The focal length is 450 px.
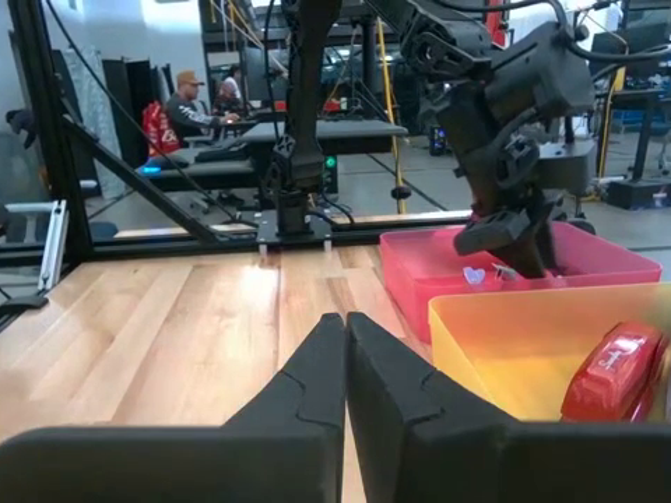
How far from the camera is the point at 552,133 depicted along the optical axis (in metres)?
0.428

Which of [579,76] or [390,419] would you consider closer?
[390,419]

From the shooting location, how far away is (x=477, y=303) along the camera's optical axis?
1.387 feet

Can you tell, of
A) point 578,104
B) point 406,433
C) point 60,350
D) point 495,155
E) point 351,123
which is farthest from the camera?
point 351,123

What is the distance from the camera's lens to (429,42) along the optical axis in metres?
0.433

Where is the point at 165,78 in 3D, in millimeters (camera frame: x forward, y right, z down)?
(4787, -1849, -1876)

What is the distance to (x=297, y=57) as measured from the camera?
0.633m

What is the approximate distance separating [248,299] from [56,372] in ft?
0.752

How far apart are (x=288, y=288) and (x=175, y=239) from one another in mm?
278

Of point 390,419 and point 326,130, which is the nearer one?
point 390,419

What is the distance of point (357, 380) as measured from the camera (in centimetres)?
8.6

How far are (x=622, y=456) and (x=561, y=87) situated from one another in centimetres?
41.0

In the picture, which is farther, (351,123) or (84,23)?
(84,23)

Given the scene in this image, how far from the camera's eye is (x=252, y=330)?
1.645ft

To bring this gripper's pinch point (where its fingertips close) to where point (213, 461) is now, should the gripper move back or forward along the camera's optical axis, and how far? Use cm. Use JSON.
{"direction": "back", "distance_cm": 7.6}

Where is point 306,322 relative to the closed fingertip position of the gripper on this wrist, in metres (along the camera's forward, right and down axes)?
(0.408, -0.036, 0.062)

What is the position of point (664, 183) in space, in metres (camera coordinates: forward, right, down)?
(3.744, 2.590, -0.535)

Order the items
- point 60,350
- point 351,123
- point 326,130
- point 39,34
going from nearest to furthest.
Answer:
1. point 60,350
2. point 39,34
3. point 326,130
4. point 351,123

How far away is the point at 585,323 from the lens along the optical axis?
17.21 inches

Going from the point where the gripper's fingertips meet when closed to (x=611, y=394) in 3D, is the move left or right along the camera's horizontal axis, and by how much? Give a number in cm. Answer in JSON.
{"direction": "right", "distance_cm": 17.2}

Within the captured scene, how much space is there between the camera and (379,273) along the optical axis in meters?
0.652

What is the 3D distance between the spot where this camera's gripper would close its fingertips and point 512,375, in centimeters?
35.4

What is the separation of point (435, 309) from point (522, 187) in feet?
0.480

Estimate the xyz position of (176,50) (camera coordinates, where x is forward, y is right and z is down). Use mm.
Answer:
(4708, -1696, -2141)

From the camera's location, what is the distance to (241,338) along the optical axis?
1.592 feet

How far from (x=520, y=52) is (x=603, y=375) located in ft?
0.875

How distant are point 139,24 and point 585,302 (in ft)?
17.369
